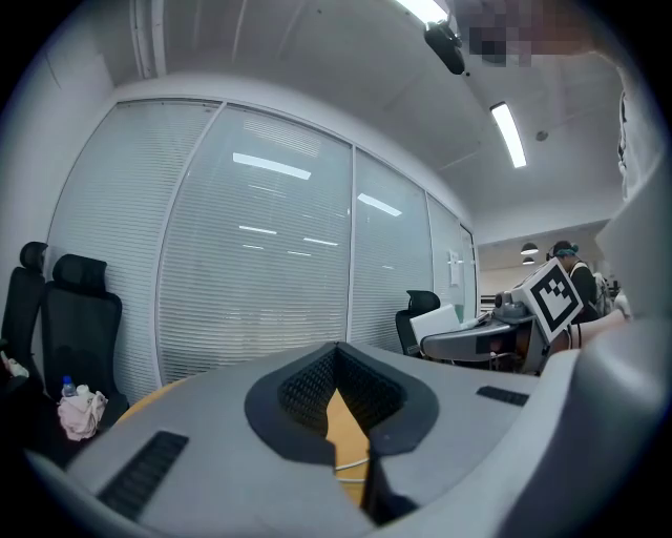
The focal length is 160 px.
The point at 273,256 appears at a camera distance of 31.7 in.
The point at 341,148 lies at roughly 44.7 in from the camera.
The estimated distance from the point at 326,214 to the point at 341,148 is 26.4 in.
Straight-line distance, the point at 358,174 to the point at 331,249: 27.5 in.
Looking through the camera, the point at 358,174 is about 46.0 in away.
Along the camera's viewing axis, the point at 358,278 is 41.1 in out.
